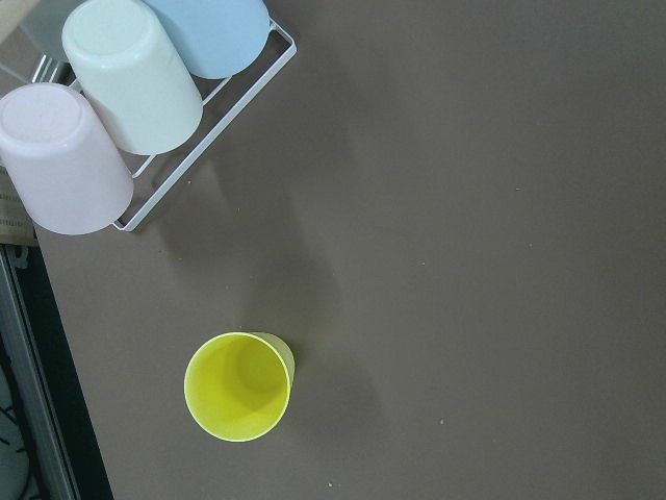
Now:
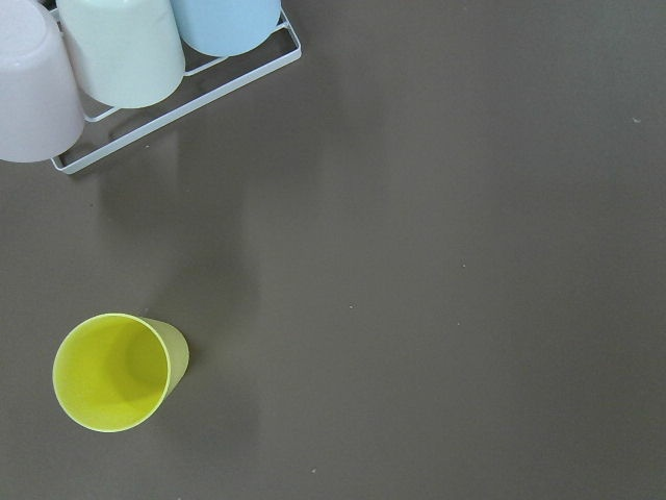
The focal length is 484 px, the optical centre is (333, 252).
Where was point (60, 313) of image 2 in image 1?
[168, 354]
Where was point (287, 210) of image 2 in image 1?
[334, 195]
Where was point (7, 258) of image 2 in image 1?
[106, 323]
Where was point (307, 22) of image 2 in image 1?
[292, 17]
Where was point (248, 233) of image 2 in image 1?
[305, 228]
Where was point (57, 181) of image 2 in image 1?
[123, 240]
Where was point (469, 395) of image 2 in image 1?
[564, 306]
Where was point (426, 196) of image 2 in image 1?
[458, 135]
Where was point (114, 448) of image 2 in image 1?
[256, 457]
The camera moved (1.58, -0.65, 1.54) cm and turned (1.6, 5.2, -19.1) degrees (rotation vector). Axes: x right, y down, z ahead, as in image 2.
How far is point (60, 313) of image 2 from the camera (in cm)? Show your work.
In image 1: (168, 354)
Lens distortion: small
With the camera's turn undone = (168, 354) rotated by (-1.6, -5.2, 19.1) degrees = (89, 302)
Parallax in x = 89 − 60 = 29 px
Pixels from centre = 89 − 333 = -244 px
Depth = (focal length × move right − pixels from centre × move ahead) / parallax = (484 × 1.58 − (-244) × 1.54) / 29 = (764.72 − (-375.76)) / 29 = 1140.48 / 29 = 39.3 cm
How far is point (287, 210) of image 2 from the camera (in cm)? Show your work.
In image 1: (334, 195)
Lens distortion: small
With the camera's turn undone = (334, 195) rotated by (-1.6, -5.2, 19.1) degrees = (307, 205)
Parallax in x = 307 − 287 = 20 px
Pixels from centre = 307 − 333 = -26 px
Depth = (focal length × move right − pixels from centre × move ahead) / parallax = (484 × 1.58 − (-26) × 1.54) / 20 = (764.72 − (-40.04)) / 20 = 804.76 / 20 = 40.2 cm
